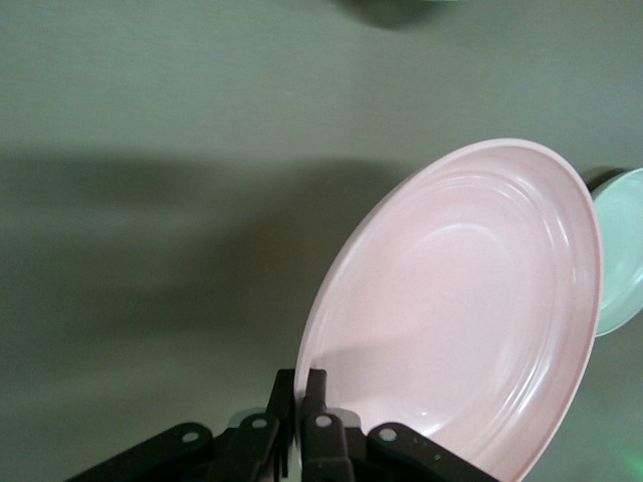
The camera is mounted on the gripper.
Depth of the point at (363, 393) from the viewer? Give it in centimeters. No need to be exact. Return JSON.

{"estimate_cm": 18}

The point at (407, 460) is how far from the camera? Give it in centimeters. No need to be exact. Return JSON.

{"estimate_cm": 10}

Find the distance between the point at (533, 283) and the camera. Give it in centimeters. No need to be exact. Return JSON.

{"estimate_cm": 22}

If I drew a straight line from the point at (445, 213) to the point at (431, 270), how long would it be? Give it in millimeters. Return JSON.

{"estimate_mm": 28}

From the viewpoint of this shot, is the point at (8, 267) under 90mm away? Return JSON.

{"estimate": false}

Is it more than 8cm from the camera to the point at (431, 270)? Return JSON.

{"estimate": true}

